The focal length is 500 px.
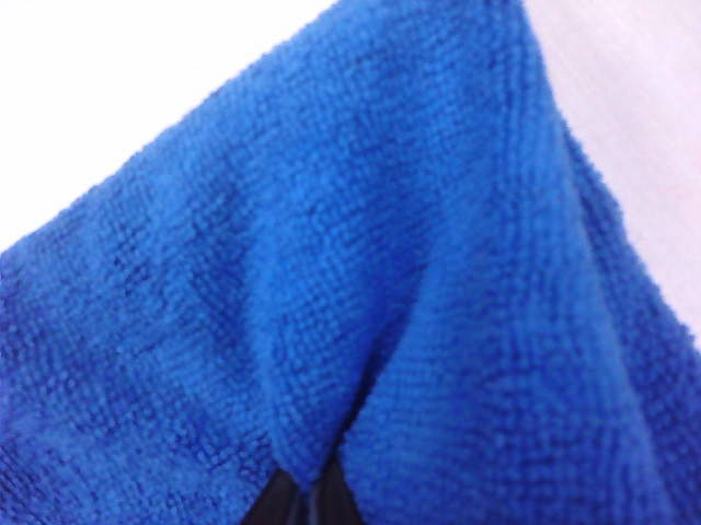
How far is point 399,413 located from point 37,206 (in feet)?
0.310

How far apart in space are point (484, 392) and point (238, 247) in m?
0.049

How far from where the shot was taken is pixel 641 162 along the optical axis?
0.090m

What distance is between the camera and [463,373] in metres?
0.079

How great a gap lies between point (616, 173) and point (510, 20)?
0.034 m

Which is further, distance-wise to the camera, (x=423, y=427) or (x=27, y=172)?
(x=27, y=172)

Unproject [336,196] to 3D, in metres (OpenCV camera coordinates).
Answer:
(-0.003, -0.011, 0.085)

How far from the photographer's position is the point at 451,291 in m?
0.083

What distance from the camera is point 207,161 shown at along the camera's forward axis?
8.8 cm

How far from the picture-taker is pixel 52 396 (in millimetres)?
98

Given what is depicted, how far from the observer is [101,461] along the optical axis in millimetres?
100

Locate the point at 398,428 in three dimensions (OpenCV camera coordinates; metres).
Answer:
(0.007, 0.029, 0.085)

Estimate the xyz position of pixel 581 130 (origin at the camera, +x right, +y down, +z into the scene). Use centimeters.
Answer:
(4.1, -2.4, 9.2)

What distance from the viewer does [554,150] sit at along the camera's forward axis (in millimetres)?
77

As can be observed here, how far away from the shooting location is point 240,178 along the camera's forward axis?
0.290 feet

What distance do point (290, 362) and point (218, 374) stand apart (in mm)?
15

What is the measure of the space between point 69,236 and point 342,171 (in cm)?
5.5

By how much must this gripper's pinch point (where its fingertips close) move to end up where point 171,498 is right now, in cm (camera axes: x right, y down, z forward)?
(-2.8, 1.0, 0.3)

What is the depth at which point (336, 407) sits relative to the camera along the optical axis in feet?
0.289

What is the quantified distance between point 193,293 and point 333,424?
0.114ft

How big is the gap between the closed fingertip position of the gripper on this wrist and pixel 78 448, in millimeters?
47

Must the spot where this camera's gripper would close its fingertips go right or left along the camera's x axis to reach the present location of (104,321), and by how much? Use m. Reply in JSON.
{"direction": "left", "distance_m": 0.039}

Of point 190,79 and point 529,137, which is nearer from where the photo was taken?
point 529,137

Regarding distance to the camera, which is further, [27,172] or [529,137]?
[27,172]
